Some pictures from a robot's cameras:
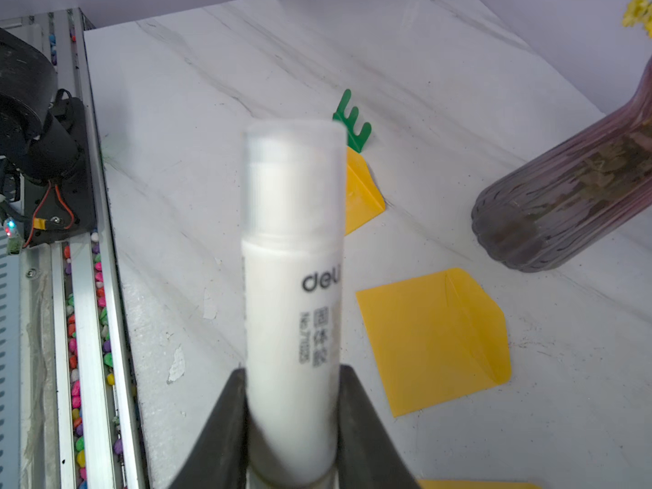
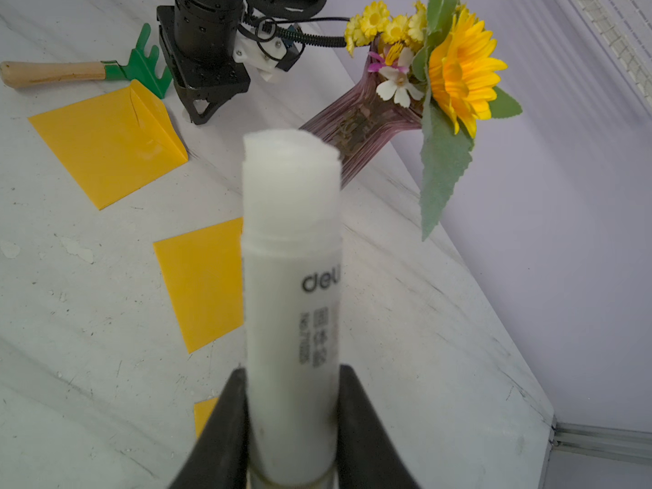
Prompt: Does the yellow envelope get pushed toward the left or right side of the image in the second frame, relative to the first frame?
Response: Left

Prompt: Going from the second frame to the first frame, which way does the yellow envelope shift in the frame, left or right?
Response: Right

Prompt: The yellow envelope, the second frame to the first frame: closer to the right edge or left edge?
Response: Right edge

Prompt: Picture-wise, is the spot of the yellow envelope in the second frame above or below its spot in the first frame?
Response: Above

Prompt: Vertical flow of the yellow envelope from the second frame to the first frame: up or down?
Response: Down

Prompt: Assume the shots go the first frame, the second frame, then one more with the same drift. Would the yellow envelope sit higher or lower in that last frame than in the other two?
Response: Higher

